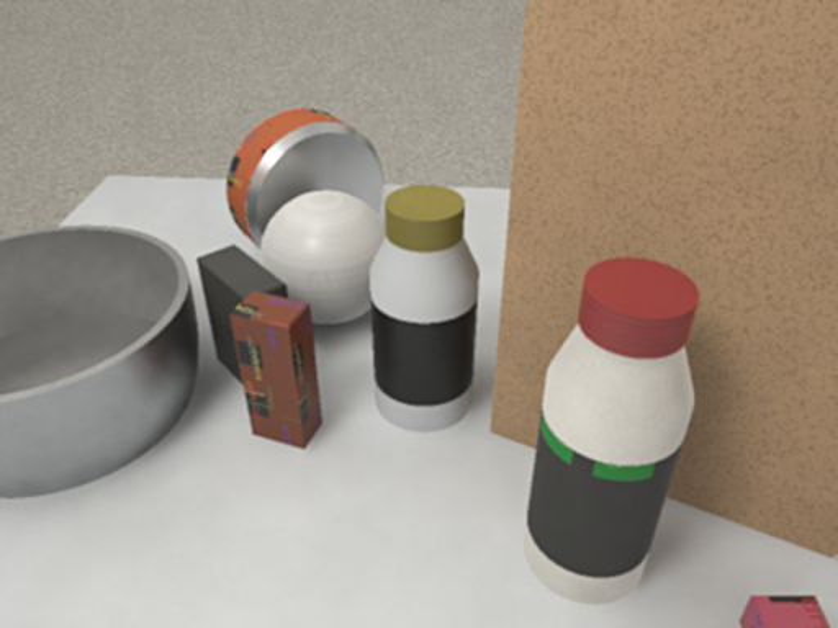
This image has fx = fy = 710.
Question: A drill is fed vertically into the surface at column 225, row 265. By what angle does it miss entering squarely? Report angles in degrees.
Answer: 1

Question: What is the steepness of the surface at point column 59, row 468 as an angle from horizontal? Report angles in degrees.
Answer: 78

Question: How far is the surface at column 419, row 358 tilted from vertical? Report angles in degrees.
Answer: 0

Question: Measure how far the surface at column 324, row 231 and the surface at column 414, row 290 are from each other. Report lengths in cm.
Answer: 8.0

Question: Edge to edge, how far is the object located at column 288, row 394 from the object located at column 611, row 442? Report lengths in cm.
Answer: 9.6

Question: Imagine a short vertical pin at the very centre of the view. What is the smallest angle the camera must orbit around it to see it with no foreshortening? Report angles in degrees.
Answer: 36

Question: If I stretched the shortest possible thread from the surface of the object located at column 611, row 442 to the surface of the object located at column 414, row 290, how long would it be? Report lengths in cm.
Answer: 5.6

